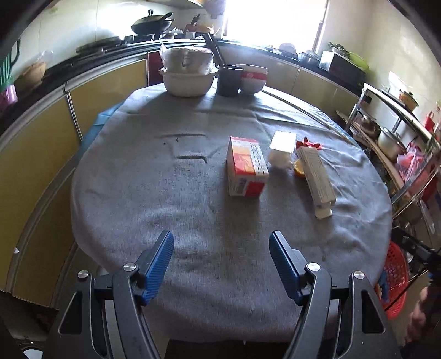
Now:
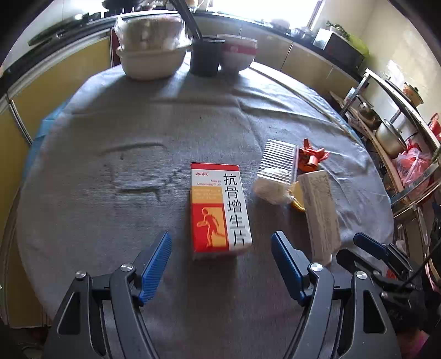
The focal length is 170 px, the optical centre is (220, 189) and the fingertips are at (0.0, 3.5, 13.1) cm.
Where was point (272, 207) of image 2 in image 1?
[281, 173]
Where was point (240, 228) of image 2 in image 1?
[261, 166]
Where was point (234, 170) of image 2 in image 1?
[255, 142]
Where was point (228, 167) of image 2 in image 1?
[252, 140]
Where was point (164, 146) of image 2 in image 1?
[206, 136]
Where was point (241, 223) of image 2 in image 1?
[261, 164]
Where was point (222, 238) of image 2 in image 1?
[251, 168]
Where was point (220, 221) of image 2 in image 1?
[249, 162]
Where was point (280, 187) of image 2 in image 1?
[285, 157]
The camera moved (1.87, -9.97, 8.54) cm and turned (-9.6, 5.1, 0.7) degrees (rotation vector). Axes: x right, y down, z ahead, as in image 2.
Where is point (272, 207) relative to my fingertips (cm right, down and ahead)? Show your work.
Match in image 1: (281, 173)
Lens distortion: small
Corrected for the turn = (281, 173) rotated by (9.6, -5.1, -0.7) degrees = (266, 144)
Shift in y = 144 − 207 = -63 px
Pixels from centre = 144 − 189 = -45 px
Depth = (focal length × move down − pixels from centre × move ahead) / shift = (170 × (-9.97) − (-45) × 8.54) / (-63) = (-1694.9 − (-384.3)) / (-63) = -1310.6 / (-63) = 20.8 cm
Right of the camera ≈ 6.7 cm
Down from the camera ≈ 2.3 cm
From the fingertips = (right, down, depth) − fingertips = (6.7, 2.3, 20.8) − (0.0, 3.5, 13.1) = (6.7, -1.2, 7.7) cm
Between the fingers? no
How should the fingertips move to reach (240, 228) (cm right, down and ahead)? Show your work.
Match in image 1: (261, 166)
Lens distortion: small
Corrected for the turn = (261, 166) rotated by (9.6, -5.1, -0.7) degrees = (246, 136)
Shift in y = 136 − 228 = -92 px
Pixels from centre = 136 − 189 = -53 px
Depth = (focal length × move down − pixels from centre × move ahead) / shift = (170 × (-9.97) − (-53) × 8.54) / (-92) = (-1694.9 − (-452.62)) / (-92) = -1242.28 / (-92) = 13.5 cm
Right of the camera = (x − centre x) × depth / focal length = (240 − 220) × 13.5 / 170 = 1.6 cm
Down from the camera = (y − centre y) × depth / focal length = (228 − 189) × 13.5 / 170 = 3.1 cm
From the fingertips = (right, down, depth) − fingertips = (1.6, 3.1, 13.5) − (0.0, 3.5, 13.1) = (1.6, -0.4, 0.4) cm
Between the fingers? yes
